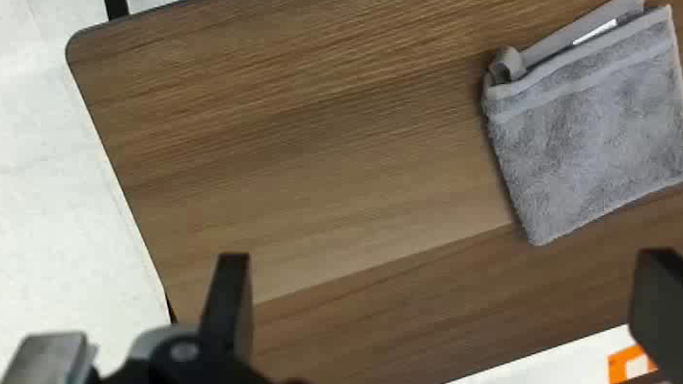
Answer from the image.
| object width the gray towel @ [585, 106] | 18 centimetres |
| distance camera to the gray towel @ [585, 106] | 62 centimetres |
